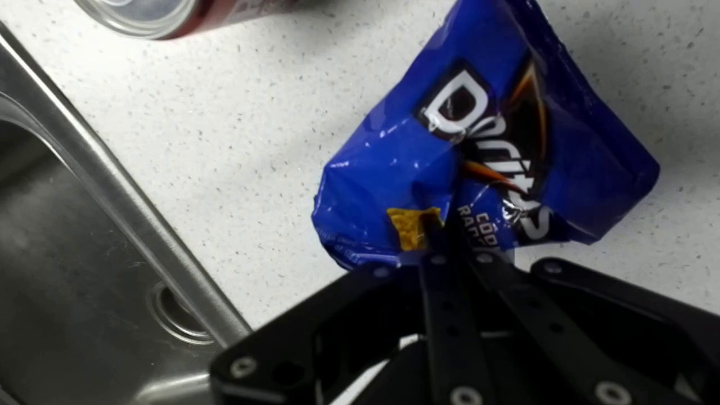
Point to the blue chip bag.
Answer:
(484, 140)

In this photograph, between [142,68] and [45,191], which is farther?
[45,191]

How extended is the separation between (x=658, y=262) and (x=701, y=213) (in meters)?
0.037

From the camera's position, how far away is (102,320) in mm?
608

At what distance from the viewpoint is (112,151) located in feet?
0.962

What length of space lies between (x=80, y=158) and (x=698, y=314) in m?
0.358

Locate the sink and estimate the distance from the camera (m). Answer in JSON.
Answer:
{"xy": [98, 169], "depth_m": 0.303}

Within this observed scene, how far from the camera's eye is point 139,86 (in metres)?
0.264

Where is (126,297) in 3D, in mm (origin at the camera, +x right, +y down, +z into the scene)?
(-337, 142, 584)

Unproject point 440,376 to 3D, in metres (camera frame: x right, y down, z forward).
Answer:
(0.014, 0.032, 0.074)

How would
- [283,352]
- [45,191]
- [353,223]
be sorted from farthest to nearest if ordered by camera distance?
1. [45,191]
2. [353,223]
3. [283,352]

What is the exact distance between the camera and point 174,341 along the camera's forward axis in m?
0.611

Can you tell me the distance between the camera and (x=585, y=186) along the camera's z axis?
144mm

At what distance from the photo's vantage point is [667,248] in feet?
0.794

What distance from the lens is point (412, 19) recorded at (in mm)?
212

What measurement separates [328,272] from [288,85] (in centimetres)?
13.8

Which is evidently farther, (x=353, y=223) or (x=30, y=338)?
(x=30, y=338)

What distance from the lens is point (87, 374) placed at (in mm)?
606

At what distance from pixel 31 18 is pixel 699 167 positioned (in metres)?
0.399

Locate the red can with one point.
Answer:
[194,11]
